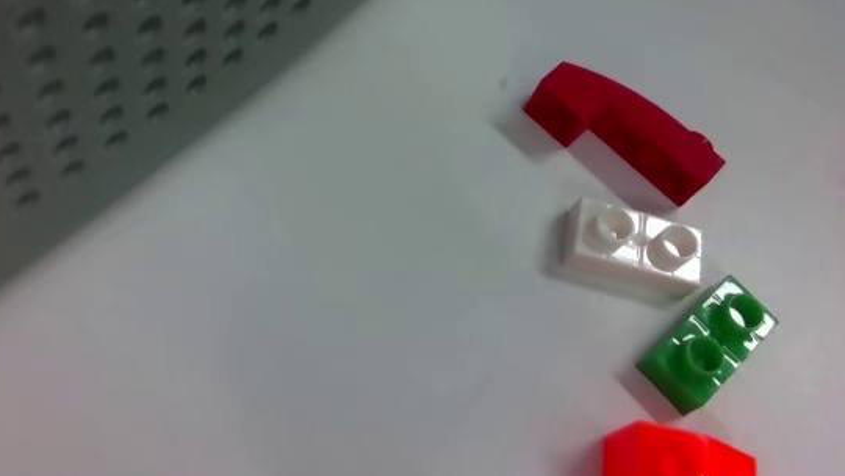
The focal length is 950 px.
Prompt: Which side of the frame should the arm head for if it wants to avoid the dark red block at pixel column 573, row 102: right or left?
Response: Left

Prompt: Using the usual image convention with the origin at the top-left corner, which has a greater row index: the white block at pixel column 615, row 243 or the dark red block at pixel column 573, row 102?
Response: The white block

